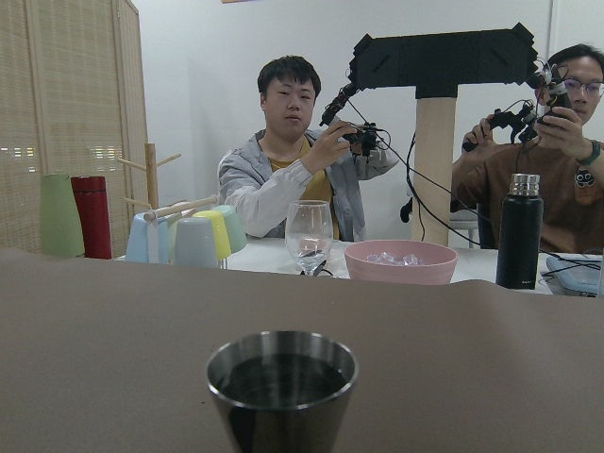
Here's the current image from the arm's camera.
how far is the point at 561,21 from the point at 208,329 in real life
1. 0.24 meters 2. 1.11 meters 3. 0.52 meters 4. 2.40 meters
4.
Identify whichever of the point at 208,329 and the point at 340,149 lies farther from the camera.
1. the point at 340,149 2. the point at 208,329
1.
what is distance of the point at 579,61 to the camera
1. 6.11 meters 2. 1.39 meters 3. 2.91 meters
2.
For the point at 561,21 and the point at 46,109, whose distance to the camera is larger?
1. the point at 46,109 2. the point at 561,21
2.
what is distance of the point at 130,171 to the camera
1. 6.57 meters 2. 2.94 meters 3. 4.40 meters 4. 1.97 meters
4.
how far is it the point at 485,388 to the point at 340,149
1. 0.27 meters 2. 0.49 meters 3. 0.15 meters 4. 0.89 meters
4.
